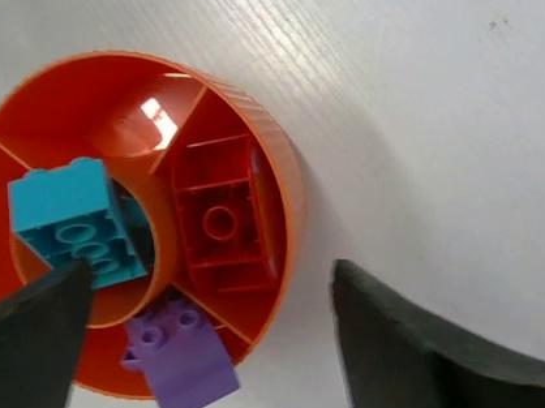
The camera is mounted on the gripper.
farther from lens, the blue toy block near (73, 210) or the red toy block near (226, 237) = the red toy block
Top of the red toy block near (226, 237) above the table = 10 centimetres
